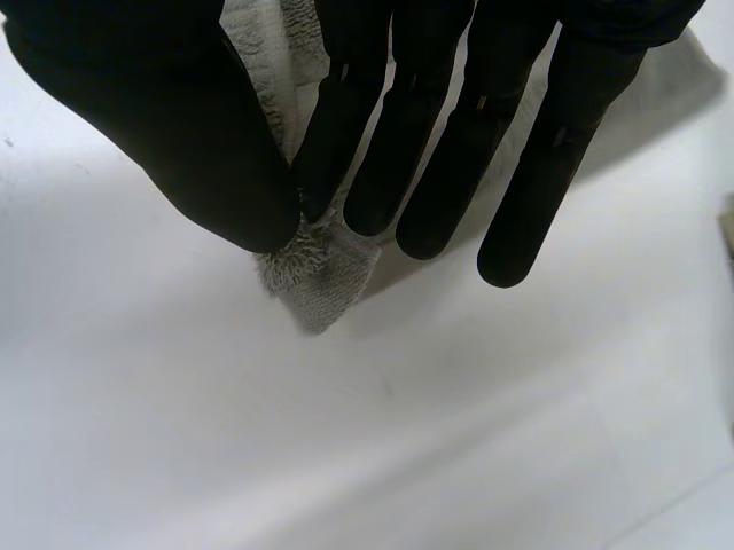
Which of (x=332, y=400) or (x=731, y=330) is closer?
(x=332, y=400)

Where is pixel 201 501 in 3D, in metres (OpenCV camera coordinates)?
(-0.072, 0.102, 0.199)

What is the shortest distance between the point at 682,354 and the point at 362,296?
8.00 inches

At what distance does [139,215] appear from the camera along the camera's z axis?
0.673 feet

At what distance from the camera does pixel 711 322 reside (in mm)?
280

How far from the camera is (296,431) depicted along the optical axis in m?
0.212

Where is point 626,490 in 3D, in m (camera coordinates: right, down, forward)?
(0.149, 0.124, 0.253)

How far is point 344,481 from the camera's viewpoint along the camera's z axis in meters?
0.215

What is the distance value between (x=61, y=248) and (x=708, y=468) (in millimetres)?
370

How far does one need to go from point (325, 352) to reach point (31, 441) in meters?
0.129

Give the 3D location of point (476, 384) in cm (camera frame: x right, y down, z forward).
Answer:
(6.0, 5.9, 23.7)

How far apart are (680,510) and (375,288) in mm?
223

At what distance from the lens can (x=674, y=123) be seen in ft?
0.960

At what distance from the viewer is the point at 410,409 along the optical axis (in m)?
0.227

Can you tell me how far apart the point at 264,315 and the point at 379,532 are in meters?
0.118

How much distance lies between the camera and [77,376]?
0.634ft

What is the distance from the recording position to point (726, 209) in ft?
0.964

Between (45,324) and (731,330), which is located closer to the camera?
(45,324)

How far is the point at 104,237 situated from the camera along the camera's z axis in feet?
0.659

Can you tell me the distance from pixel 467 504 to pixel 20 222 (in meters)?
0.248

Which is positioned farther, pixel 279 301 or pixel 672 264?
pixel 672 264
